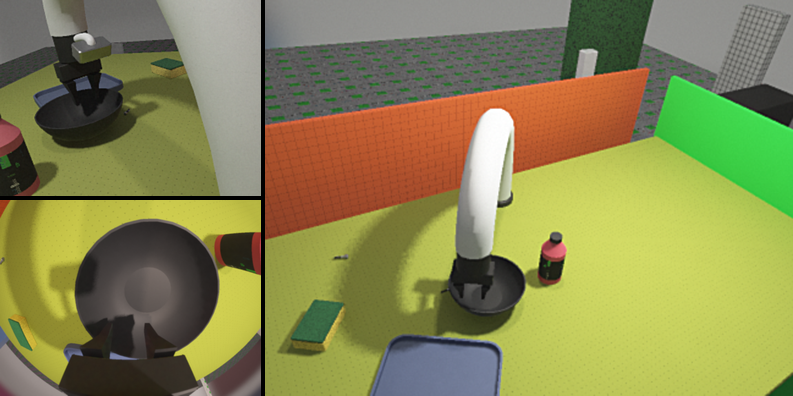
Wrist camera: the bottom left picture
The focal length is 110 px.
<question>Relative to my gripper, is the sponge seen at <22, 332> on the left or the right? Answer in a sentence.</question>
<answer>In this image, the sponge seen at <22, 332> sits on the gripper's left.</answer>
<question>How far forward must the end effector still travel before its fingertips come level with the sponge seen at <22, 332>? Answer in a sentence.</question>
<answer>The gripper's remaining advance to be level with the sponge seen at <22, 332> is 0.5in.</answer>
